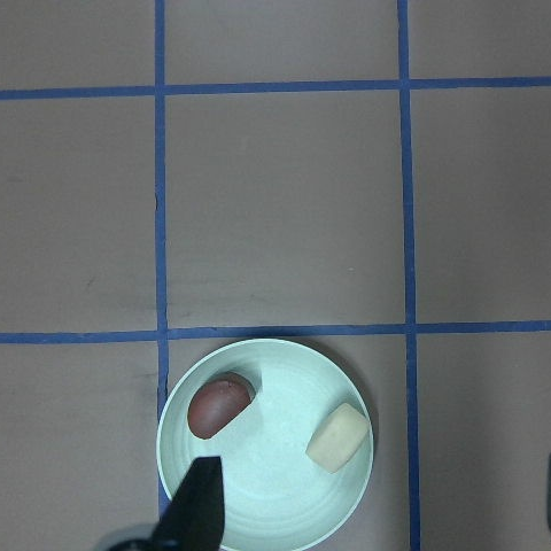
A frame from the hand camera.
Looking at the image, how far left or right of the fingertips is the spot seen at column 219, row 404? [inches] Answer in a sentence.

Taken left-right from the claw, the spot seen at column 219, row 404 is located 4.7 inches to the left.

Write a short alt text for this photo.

A round plate holding two small objects sits on a surface marked with a grid of lines.

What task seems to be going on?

moving items onto or off a plate

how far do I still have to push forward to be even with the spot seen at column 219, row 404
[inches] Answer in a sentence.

Moving straight along its axis, the tool tip reaches the level of the spot seen at column 219, row 404 after 12.1 inches.

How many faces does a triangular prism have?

five faces

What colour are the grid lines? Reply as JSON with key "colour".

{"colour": "blue"}

